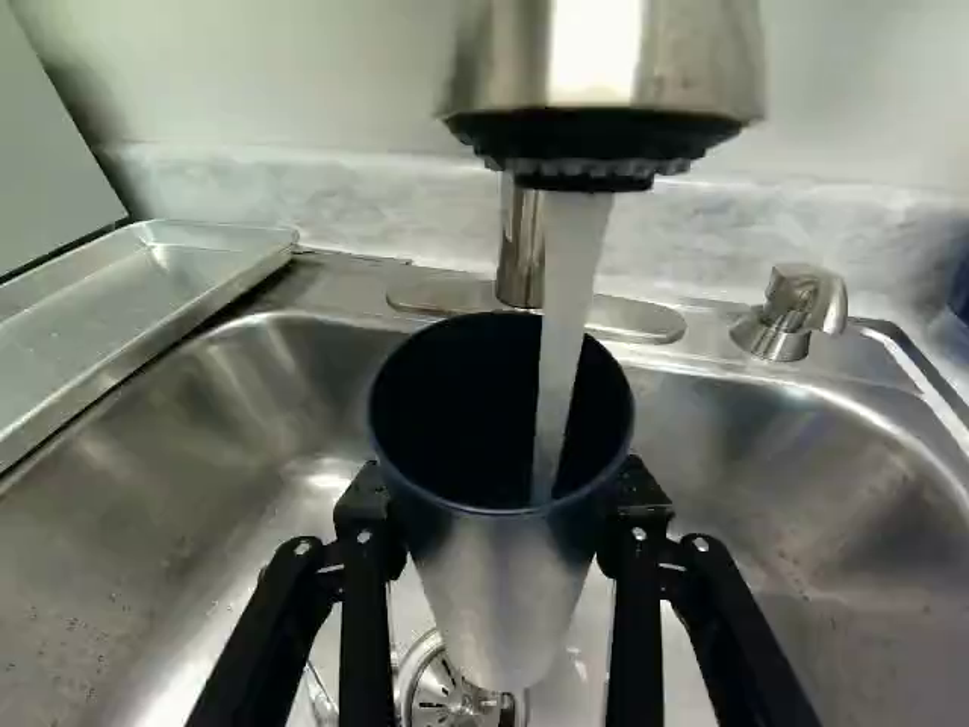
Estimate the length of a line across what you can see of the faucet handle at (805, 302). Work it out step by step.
Actual size ≈ 7.2 cm
Endpoints: (765, 360), (828, 271)
Apparent size = √((828 − 765)² + (360 − 271)²) = 109 px
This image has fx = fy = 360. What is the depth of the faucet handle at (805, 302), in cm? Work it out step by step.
Distance = focal length × actual size ÷ apparent size = 360 × 7.2 ÷ 109 = 23.8 cm
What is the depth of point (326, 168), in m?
0.36
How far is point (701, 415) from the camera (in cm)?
28.4
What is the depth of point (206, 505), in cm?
32.1
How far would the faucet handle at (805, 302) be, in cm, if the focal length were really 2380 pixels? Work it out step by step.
Distance = focal length × actual size ÷ apparent size = 2380 × 7.2 ÷ 109 = 157.2 cm
